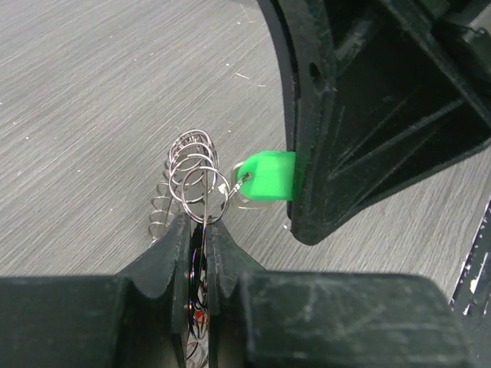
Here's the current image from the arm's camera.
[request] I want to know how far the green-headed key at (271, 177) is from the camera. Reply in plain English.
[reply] The estimated depth of the green-headed key at (271, 177) from the camera is 132mm.
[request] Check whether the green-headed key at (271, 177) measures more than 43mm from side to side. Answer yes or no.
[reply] no
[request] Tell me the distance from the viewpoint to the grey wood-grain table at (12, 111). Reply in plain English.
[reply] The distance between the lens and the grey wood-grain table at (12, 111) is 347mm.
